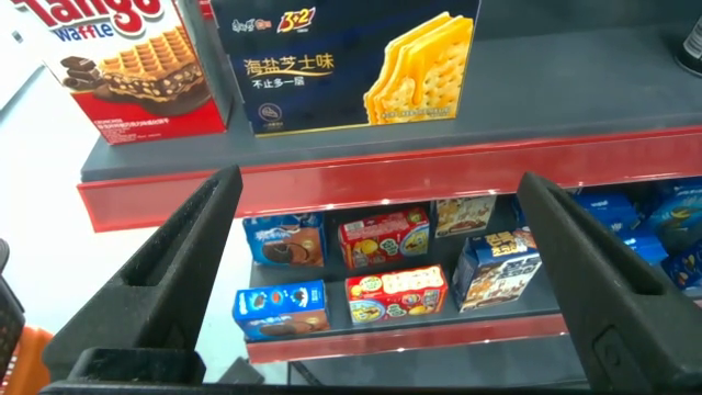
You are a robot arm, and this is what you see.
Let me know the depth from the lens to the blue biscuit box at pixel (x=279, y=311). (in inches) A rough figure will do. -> Roughly 19 inches
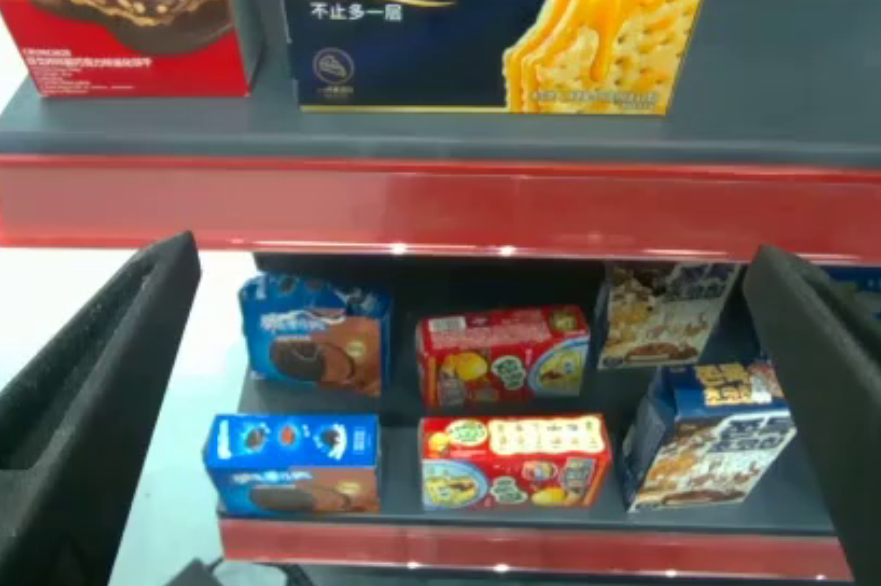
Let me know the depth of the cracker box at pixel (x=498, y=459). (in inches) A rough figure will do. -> Roughly 21 inches
